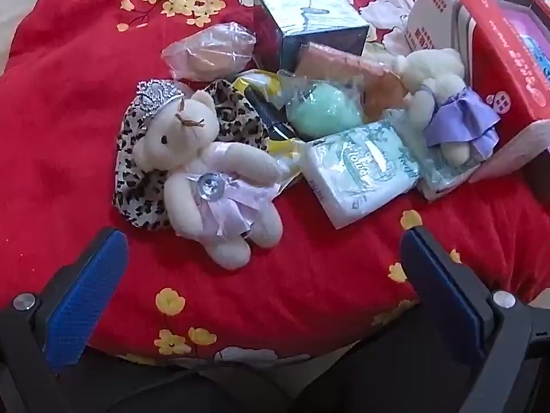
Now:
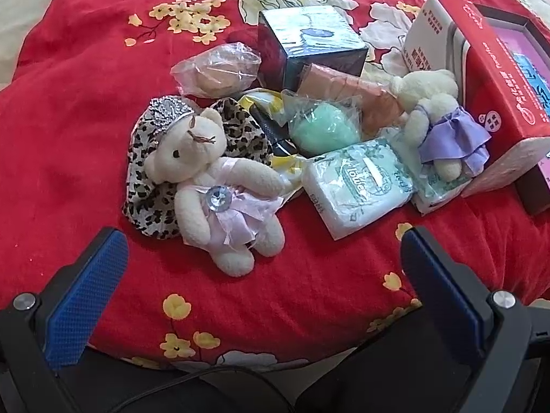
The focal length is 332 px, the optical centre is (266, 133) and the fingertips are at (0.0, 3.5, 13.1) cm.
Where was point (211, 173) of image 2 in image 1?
[203, 159]
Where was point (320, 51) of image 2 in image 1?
[318, 29]
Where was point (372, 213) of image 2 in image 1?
[376, 200]
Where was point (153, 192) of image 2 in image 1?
[143, 181]
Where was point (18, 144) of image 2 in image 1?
[8, 138]
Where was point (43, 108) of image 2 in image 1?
[34, 99]
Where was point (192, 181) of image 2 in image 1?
[183, 168]
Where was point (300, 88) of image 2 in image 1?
[298, 69]
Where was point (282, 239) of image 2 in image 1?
[279, 229]
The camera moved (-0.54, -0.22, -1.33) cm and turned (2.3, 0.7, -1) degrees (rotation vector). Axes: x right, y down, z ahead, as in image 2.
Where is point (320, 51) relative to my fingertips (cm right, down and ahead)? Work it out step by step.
Match in image 1: (318, 29)
Lens distortion: small
Corrected for the turn = (318, 29) rotated by (-2.3, -0.7, 1) degrees = (315, 45)
Shift in y = 45 − 51 = -6 px, too small to triangulate
Depth by eye ≈ 24.9 cm
Right of the camera ≈ 4.2 cm
Down from the camera ≈ -6.3 cm
From the fingertips = (right, down, depth) − fingertips = (4.2, -6.3, 24.9) − (0.0, 3.5, 13.1) = (4.2, -9.8, 11.8) cm
Between the fingers? no
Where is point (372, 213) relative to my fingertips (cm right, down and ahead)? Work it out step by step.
Match in image 1: (376, 200)
Lens distortion: small
Corrected for the turn = (376, 200) rotated by (-2.3, -0.7, 1) degrees = (371, 216)
Shift in y = 216 − 213 = 3 px, too small to triangulate
Depth by eye ≈ 20.7 cm
Right of the camera ≈ 7.0 cm
Down from the camera ≈ 5.3 cm
From the fingertips = (right, down, depth) − fingertips = (7.0, 5.3, 20.7) − (0.0, 3.5, 13.1) = (7.0, 1.8, 7.6) cm
Between the fingers? no
